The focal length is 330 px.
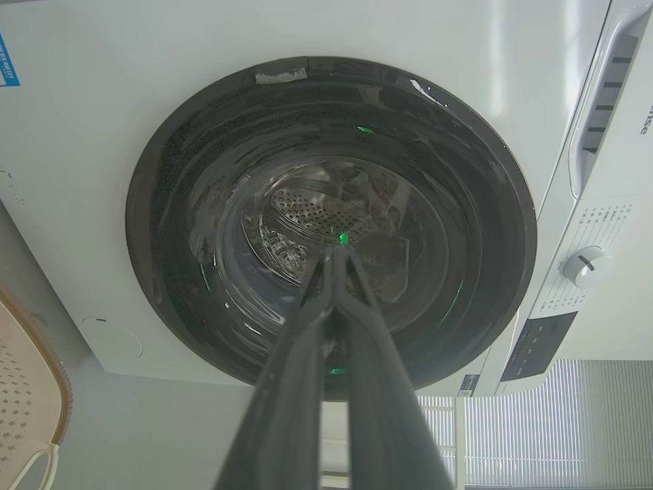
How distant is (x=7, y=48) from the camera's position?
35.1 centimetres

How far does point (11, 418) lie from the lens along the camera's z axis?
16.92 inches

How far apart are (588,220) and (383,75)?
1.105ft

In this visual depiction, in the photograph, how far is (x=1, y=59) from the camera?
14.13 inches

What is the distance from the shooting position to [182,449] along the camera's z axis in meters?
0.97

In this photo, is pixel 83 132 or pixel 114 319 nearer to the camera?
pixel 83 132

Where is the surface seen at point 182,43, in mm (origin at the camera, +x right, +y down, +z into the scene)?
(-144, -201, 328)

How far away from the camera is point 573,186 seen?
390 mm

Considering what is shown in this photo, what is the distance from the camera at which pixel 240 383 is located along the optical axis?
1.981 feet

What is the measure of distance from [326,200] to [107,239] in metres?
0.31

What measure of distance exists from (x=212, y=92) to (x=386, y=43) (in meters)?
0.18

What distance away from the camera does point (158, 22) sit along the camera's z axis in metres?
0.32

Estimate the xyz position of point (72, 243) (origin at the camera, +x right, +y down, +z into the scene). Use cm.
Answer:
(-36.6, -0.3, 48.7)

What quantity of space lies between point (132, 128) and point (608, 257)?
0.63 metres

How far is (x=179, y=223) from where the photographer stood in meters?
0.41

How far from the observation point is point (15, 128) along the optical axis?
0.40 meters

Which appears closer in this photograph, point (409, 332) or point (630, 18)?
point (630, 18)

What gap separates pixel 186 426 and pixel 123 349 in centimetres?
51.4

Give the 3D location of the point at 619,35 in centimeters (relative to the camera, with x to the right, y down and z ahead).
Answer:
(29.4, -21.0, 30.0)

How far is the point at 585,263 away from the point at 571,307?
0.10 meters

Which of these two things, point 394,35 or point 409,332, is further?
point 409,332
